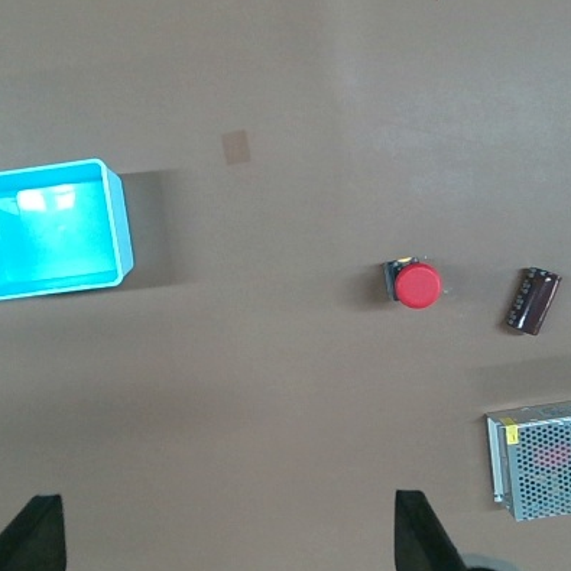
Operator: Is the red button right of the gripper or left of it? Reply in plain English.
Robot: The answer is right.
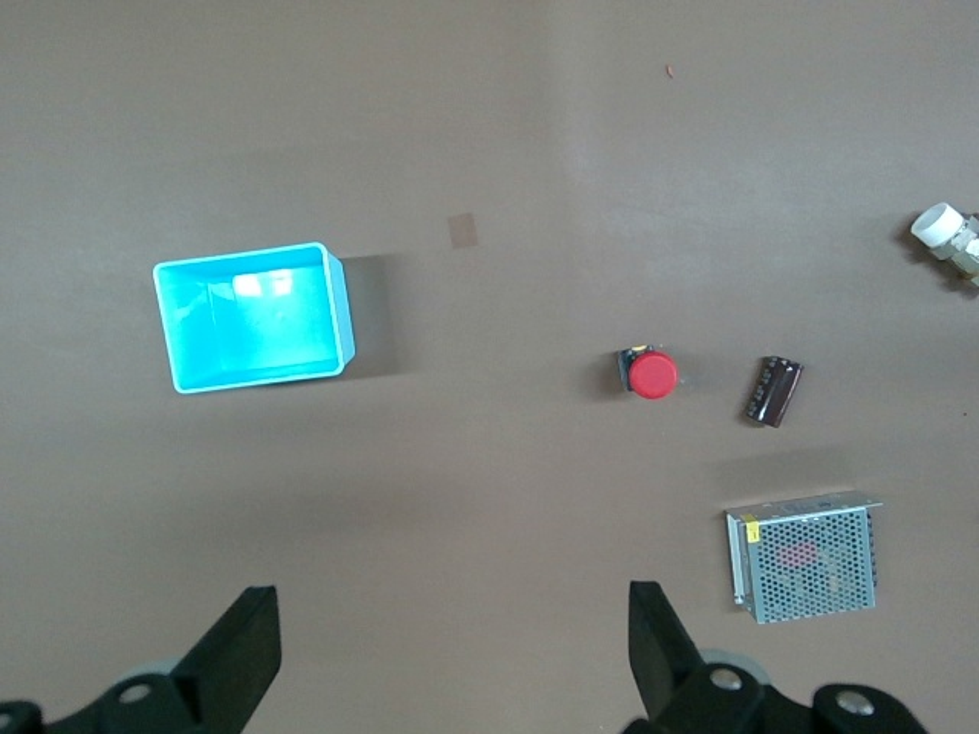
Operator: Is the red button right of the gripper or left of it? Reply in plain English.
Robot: The answer is right.
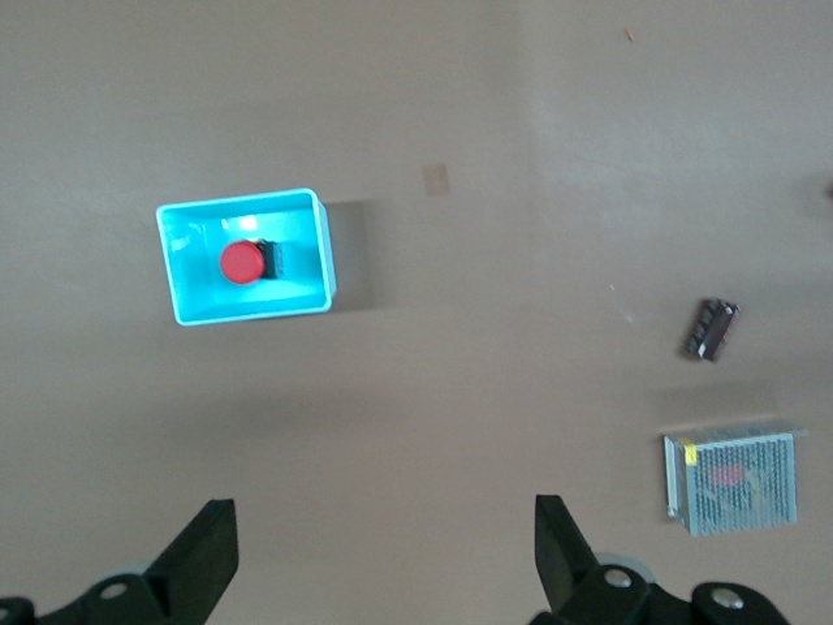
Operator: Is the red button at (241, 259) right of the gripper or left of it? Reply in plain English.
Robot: The answer is left.
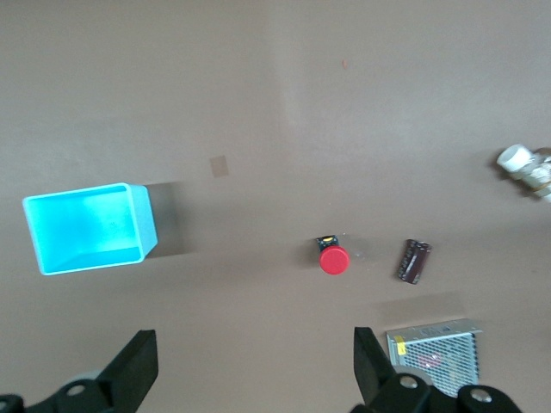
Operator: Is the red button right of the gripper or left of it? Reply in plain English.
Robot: The answer is right.
